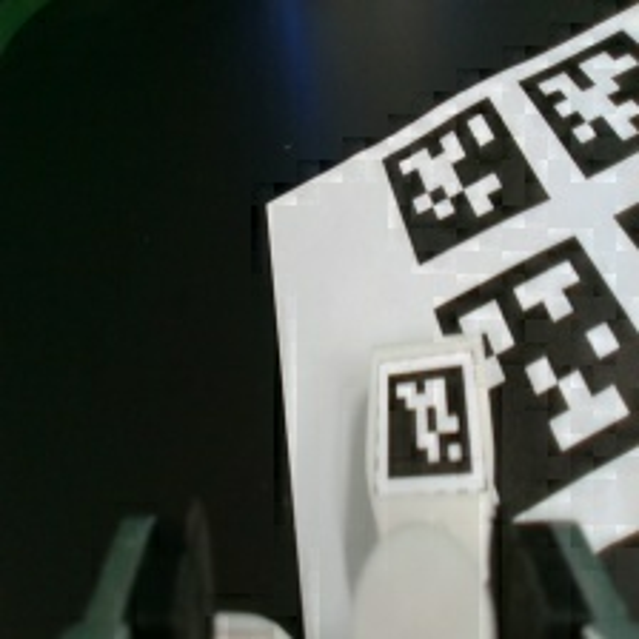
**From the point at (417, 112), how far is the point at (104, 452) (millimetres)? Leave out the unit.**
154

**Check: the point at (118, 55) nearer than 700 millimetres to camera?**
Yes.

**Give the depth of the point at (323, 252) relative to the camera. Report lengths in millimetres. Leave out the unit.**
181

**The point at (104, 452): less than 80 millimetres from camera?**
No.

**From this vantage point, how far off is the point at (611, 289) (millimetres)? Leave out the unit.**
136

